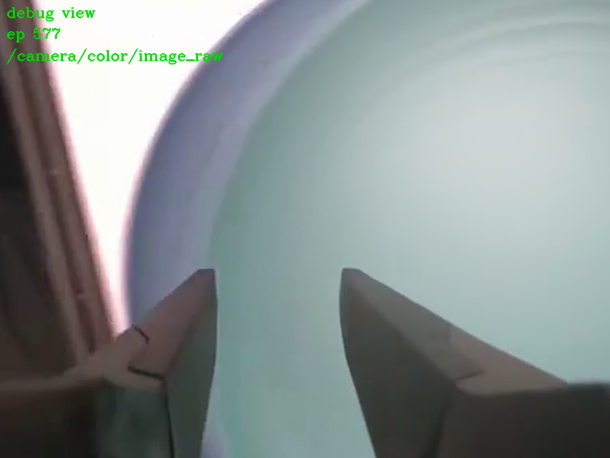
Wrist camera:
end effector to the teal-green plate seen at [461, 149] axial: 76 millimeters
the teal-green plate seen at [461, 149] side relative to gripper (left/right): Right
